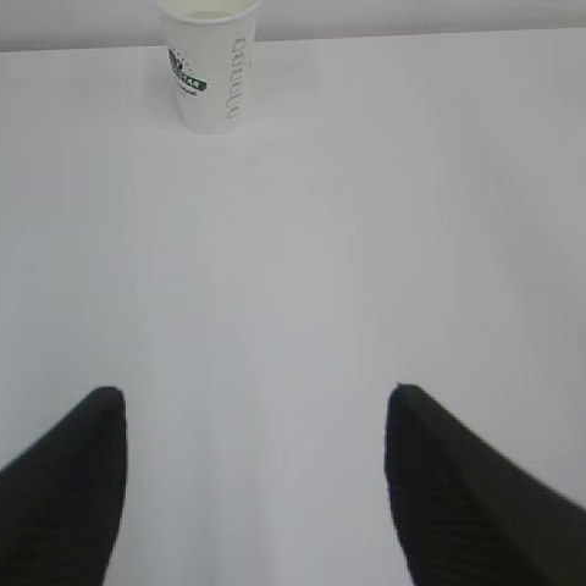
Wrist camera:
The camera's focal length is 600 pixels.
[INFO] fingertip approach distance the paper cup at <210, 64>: 40.2 cm
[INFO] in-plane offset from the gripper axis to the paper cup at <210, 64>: left by 3.2 cm and up by 5.6 cm
